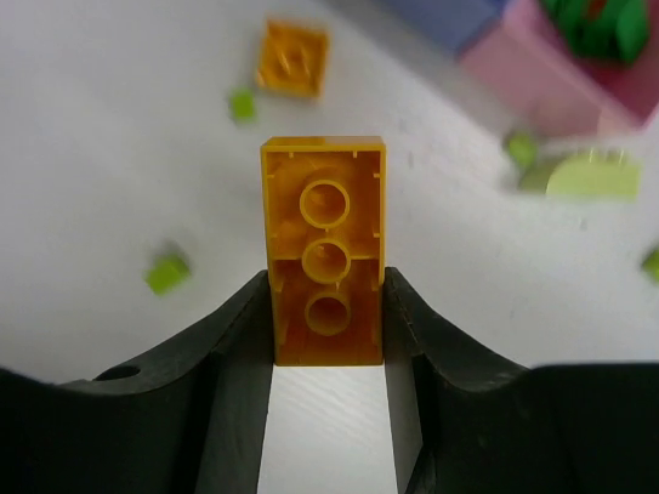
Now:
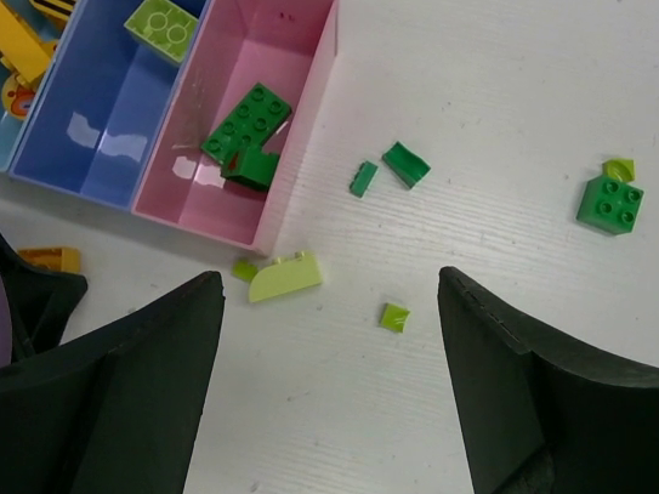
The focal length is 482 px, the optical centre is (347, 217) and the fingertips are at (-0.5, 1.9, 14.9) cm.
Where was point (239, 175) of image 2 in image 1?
[609, 32]
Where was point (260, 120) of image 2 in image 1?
out of view
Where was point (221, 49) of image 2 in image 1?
out of view
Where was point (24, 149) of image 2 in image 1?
out of view
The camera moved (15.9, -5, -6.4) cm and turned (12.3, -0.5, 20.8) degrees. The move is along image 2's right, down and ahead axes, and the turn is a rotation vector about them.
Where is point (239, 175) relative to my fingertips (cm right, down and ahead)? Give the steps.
Match in image 1: (609, 32)
Lens distortion: small
With the camera's turn undone = (609, 32) rotated by (-12.3, 0.5, -20.8) degrees = (536, 66)
Parallax in x = 536 - 239 = 297 px
Pixels from centre = 536 - 347 = 189 px
Depth = (focal length · move right - pixels from centre · move ahead) / parallax = (482 · 15.9 - 189 · (-6.4)) / 297 = (7663.8 - (-1209.6)) / 297 = 8873.4 / 297 = 29.9 cm
Right of the camera = (x - centre x) · depth / focal length = (239 - 347) · 29.9 / 482 = -6.7 cm
Down from the camera = (y - centre y) · depth / focal length = (175 - 217) · 29.9 / 482 = -2.6 cm
Offset = (right, down, depth) - fingertips = (-6.7, -2.6, 29.9) - (-0.5, 1.9, 14.9) = (-6.2, -4.5, 15.0) cm
Between the fingers? no
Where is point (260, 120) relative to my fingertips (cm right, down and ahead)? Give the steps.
Match in image 1: out of view, so can't triangulate
Depth by eye ≈ 33.8 cm
Right of the camera = (x - centre x) · depth / focal length = (260 - 347) · 33.8 / 482 = -6.1 cm
Down from the camera = (y - centre y) · depth / focal length = (120 - 217) · 33.8 / 482 = -6.8 cm
Offset = (right, down, depth) - fingertips = (-6.1, -6.8, 33.8) - (-0.5, 1.9, 14.9) = (-5.6, -8.7, 18.9) cm
Between the fingers? no
